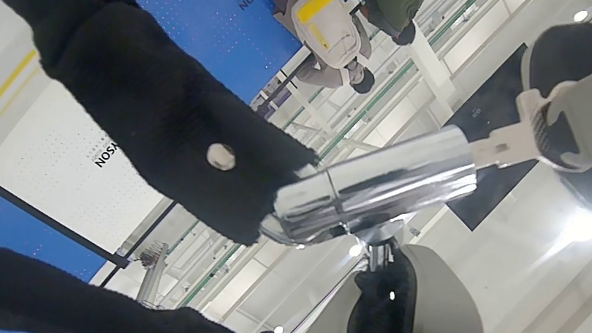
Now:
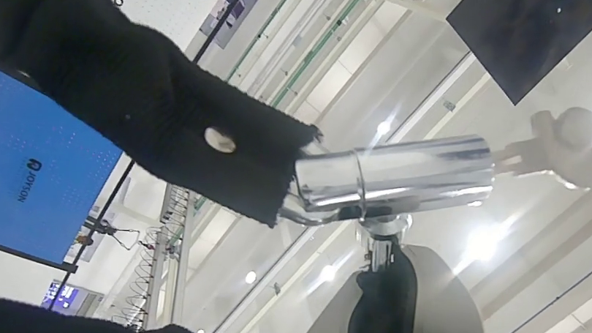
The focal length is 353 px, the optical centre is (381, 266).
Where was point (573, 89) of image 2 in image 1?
[521, 216]
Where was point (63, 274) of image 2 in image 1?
out of view
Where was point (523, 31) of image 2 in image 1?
hidden
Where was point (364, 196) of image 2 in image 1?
moved
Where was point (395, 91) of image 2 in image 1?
hidden
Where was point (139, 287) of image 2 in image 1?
out of view
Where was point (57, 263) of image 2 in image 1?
out of view
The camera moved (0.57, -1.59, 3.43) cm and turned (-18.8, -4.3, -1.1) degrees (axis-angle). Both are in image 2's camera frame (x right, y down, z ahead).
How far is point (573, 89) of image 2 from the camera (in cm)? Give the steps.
Match in image 1: (521, 216)
Lens distortion: small
Without the rotation = (521, 216) rotated by (18.8, 4.3, 1.1) degrees = (573, 86)
Parallax in y = 86 − 89 = -3 px, too small to triangulate
Estimated depth ≈ 363.8 cm
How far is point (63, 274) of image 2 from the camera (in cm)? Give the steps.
Match in image 1: out of view, so can't triangulate
Estimated depth ≈ 302.0 cm
